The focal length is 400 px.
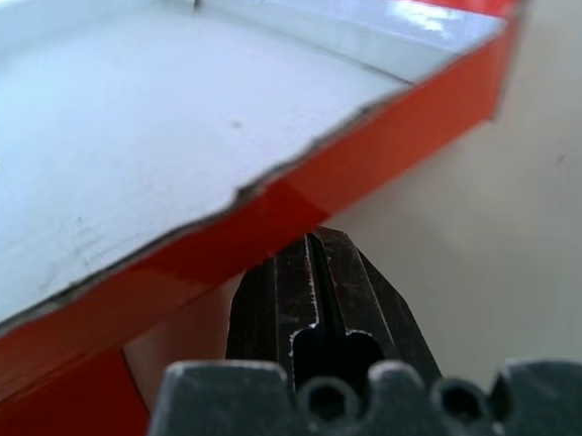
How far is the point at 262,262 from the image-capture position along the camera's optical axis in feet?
0.229

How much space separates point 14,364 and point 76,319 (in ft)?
0.049

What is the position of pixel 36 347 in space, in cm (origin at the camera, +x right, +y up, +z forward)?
(-4.9, -2.5, 7.6)

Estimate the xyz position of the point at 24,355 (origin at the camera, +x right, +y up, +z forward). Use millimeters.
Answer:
(-52, -27, 75)

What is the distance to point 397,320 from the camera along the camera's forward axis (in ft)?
0.211

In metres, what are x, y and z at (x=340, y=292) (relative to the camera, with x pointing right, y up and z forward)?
(0.008, -0.012, 0.066)

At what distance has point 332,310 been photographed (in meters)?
0.065

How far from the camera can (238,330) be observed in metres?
0.062

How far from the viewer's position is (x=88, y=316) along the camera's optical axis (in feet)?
0.250

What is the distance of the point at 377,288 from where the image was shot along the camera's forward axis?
6.9 cm

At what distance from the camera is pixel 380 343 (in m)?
0.060

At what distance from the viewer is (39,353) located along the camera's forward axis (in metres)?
0.076

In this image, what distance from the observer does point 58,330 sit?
76 mm
